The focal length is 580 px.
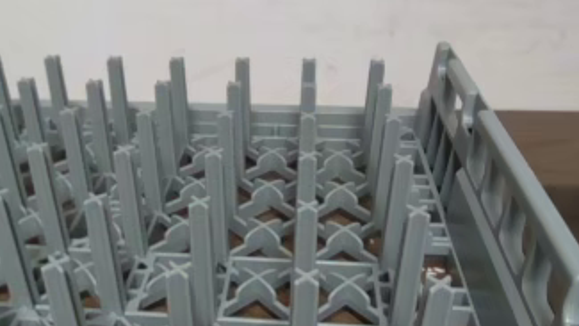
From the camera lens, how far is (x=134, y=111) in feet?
1.614

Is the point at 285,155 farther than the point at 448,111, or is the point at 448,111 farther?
the point at 285,155

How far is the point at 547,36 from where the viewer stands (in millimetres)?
595

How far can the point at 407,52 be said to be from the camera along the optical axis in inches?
23.58

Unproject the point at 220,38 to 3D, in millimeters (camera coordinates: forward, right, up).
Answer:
(587, -72, 124)

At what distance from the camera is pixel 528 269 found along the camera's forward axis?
0.897 feet

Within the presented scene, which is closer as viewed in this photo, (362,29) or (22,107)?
(22,107)

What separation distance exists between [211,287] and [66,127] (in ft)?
0.543

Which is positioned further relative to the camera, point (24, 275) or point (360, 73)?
point (360, 73)

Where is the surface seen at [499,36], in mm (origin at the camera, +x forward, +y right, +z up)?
(594, 202, 122)

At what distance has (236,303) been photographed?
0.326 m

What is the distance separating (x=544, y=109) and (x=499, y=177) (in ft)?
1.124

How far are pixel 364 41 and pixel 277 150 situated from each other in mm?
171

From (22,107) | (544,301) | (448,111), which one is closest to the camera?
(544,301)

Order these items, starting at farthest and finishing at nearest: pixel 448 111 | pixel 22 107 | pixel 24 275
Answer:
pixel 22 107
pixel 448 111
pixel 24 275

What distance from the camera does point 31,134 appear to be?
1.478 feet

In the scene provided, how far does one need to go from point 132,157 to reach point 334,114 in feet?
0.835

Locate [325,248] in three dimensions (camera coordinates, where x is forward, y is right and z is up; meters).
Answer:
(0.370, 0.021, -0.055)

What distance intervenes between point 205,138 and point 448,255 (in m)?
0.232

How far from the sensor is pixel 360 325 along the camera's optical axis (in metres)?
0.322

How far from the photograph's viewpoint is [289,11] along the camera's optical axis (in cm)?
57.7

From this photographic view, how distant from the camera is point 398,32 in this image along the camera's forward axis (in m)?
0.589

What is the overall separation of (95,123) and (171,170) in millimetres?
70
